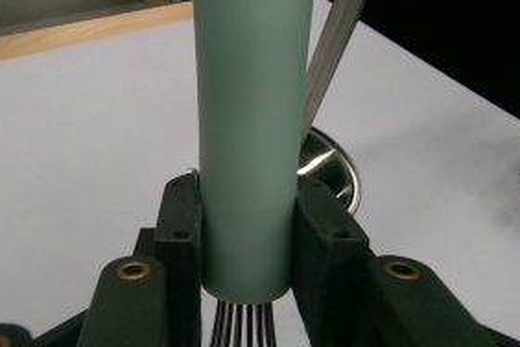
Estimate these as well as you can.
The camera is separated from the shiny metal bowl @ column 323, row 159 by 36.9 cm.
